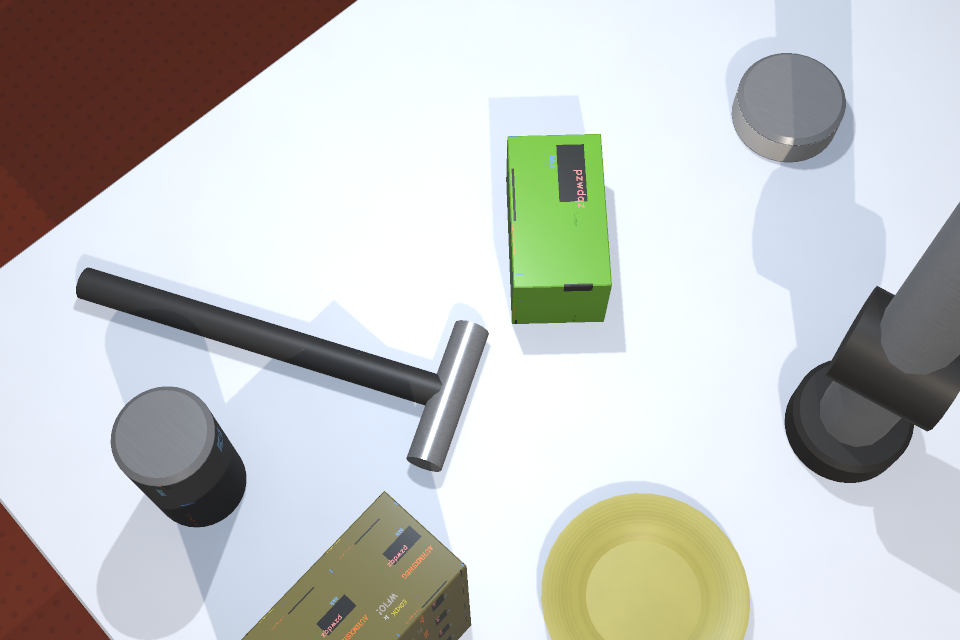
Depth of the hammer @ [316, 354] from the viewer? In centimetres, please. 91.8cm
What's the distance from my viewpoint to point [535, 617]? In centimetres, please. 87.0cm
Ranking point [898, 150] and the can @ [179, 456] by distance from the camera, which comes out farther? Point [898, 150]
